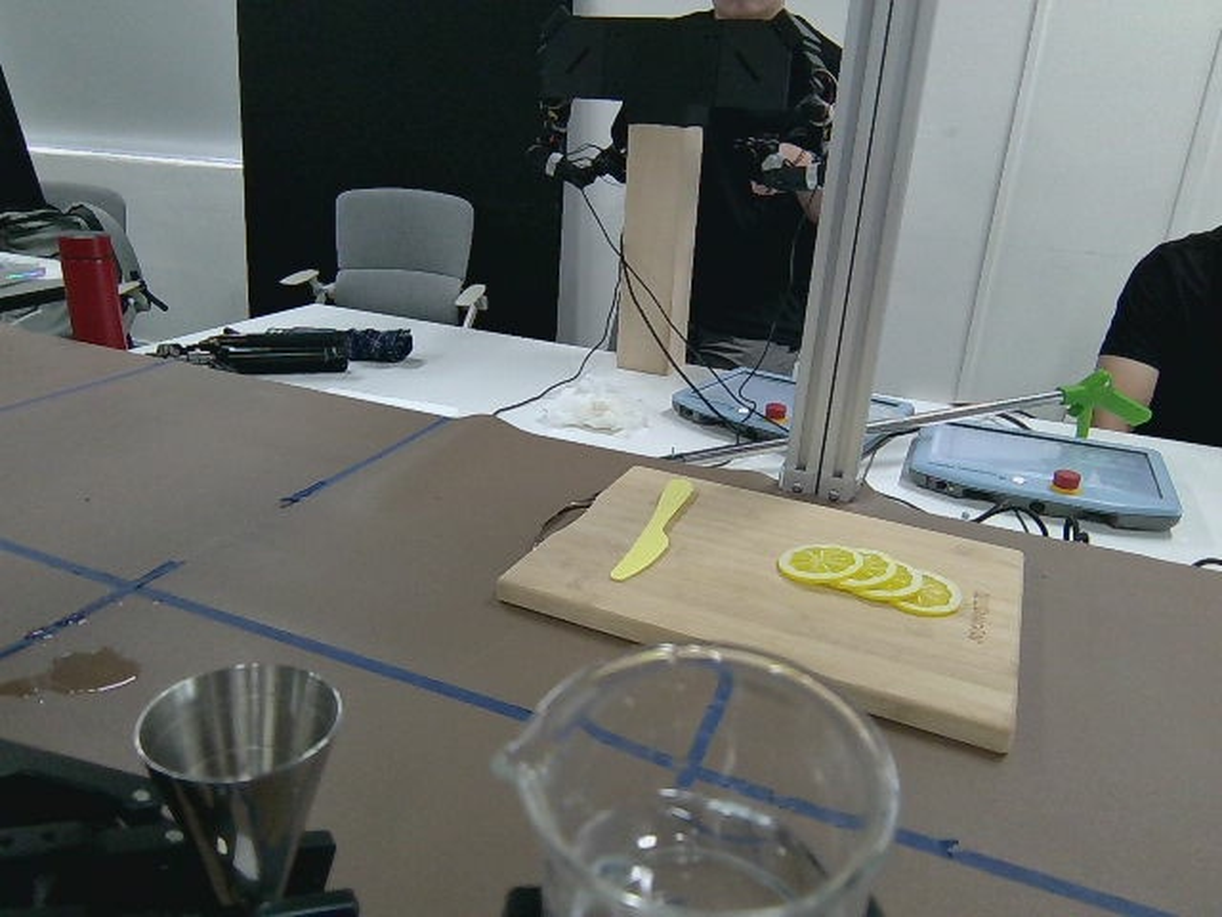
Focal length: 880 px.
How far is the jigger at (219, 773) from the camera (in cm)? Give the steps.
True size ≈ 4.6 cm
Endpoints: (135, 745), (309, 803)
Size in the image = √((309 − 135)² + (803 − 745)²) = 183 px
Distance from the camera = focal length × true size ÷ size in the image = 880 × 4.6 ÷ 183 = 22.1 cm
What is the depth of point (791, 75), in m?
1.274
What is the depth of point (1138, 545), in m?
0.973
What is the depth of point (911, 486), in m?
1.096
